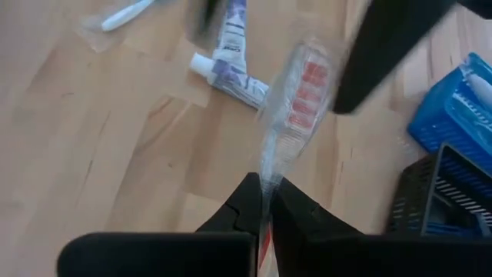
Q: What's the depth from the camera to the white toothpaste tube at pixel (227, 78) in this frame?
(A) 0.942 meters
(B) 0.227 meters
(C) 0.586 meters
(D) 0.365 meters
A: B
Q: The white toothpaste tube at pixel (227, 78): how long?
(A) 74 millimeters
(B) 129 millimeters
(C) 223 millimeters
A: A
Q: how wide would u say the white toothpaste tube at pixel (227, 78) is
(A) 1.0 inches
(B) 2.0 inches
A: A
